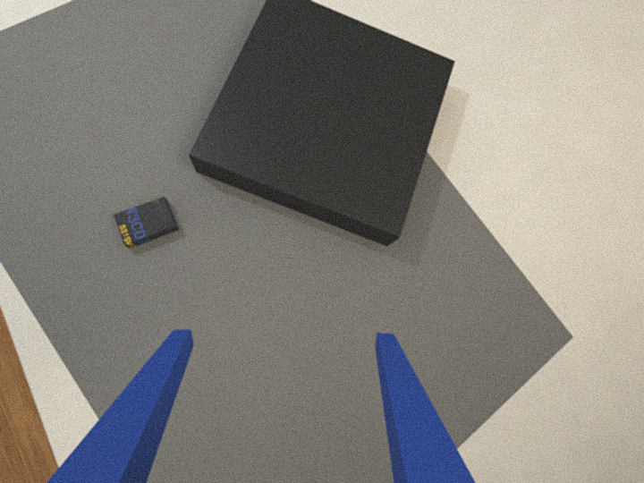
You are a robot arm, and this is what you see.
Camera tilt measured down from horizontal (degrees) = 75
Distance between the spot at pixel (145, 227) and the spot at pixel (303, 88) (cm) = 22
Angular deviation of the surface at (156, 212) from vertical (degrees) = 90
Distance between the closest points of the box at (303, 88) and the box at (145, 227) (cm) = 4
